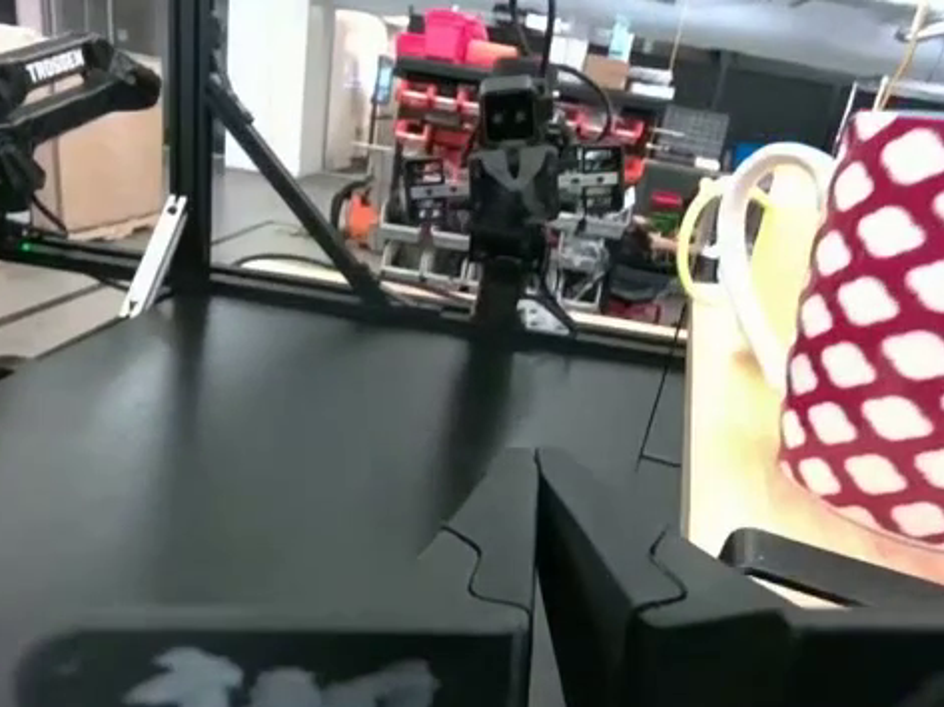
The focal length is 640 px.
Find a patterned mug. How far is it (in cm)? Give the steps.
Pixel: (937, 376)
Opposite edges: (911, 114), (911, 540)
Apparent size = 540 - 114 = 426 px
True size: about 10.7 cm
Depth = focal length * true size / apparent size = 640 * 10.7 / 426 = 16.1 cm
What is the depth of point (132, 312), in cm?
66.5
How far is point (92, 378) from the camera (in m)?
0.516
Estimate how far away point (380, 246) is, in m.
2.730
